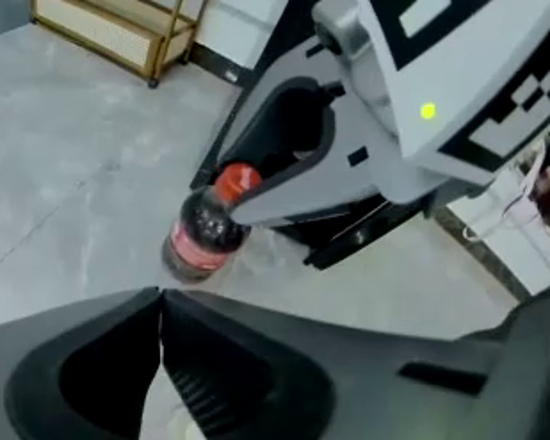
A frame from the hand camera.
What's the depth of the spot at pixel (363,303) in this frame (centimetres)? 84.5 centimetres
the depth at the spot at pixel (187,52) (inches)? 36.1 inches
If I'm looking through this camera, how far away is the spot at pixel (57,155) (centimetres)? 50.4 centimetres
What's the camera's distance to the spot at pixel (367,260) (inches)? 36.7 inches
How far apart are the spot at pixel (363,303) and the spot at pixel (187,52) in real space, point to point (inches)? 42.7 inches
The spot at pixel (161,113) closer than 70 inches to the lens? yep
